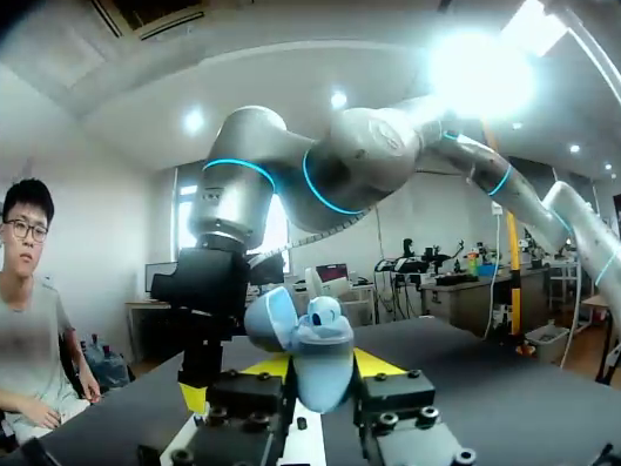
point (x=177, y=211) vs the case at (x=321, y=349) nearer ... case at (x=321, y=349)
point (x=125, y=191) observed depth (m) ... 2.31
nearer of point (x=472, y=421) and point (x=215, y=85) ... point (x=472, y=421)
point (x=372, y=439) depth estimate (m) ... 0.06
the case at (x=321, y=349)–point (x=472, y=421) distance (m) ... 0.21
